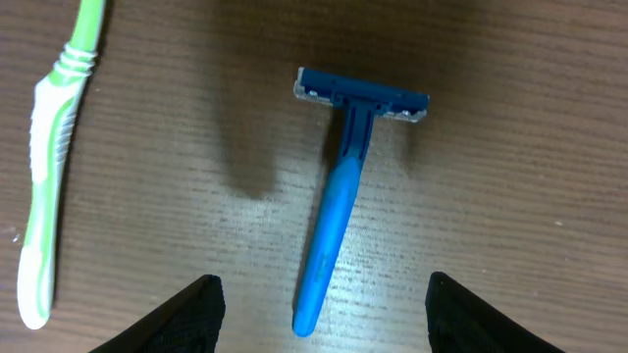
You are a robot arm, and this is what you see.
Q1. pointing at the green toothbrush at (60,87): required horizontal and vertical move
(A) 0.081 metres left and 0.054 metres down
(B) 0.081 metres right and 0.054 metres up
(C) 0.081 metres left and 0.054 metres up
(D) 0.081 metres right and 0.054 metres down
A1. C

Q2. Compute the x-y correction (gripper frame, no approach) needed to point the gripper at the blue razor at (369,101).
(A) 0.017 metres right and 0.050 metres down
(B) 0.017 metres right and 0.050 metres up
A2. B

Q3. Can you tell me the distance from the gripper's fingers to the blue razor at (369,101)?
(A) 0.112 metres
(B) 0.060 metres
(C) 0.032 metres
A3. B

